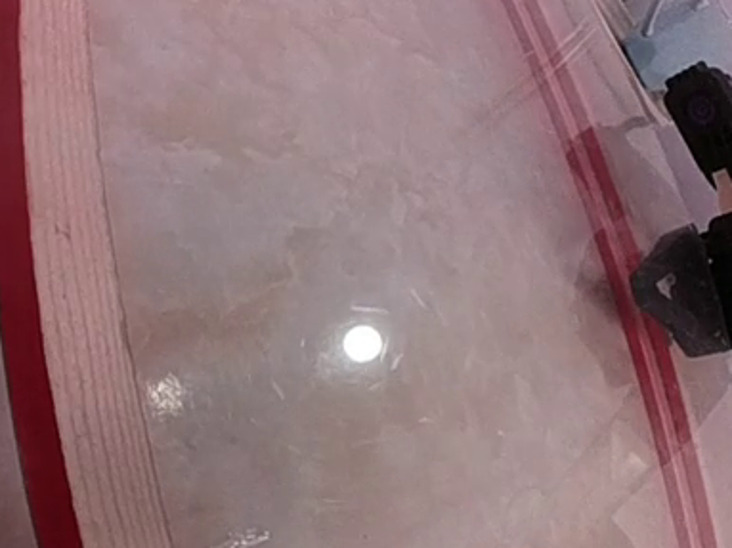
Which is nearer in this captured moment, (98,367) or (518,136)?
(98,367)

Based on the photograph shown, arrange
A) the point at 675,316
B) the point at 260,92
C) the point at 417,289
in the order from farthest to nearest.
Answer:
the point at 675,316 → the point at 417,289 → the point at 260,92

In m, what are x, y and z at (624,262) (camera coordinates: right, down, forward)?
(0.152, -0.009, 0.379)

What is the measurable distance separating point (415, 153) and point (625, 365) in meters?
0.172

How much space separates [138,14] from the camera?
0.165m

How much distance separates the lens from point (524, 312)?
264 mm

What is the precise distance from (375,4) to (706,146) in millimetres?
181

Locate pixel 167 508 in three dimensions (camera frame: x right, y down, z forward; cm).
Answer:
(-3.9, 4.5, 12.2)

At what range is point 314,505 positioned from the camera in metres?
0.150

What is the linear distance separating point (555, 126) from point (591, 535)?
235 millimetres

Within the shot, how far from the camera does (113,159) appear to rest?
14.3cm

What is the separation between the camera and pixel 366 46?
9.74 inches

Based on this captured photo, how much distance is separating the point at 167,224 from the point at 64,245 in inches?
1.27

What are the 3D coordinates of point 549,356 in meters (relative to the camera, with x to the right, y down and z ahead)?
(0.075, 0.033, 0.268)

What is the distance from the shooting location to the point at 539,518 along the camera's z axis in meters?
0.220

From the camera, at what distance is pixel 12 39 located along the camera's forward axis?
12.5 centimetres

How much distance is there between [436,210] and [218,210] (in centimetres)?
10.0

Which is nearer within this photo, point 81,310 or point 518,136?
point 81,310

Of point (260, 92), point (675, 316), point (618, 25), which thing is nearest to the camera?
point (260, 92)

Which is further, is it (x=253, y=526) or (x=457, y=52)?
(x=457, y=52)

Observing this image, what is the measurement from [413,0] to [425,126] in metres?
0.082

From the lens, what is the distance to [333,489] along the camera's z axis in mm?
156

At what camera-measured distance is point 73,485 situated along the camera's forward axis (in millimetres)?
100
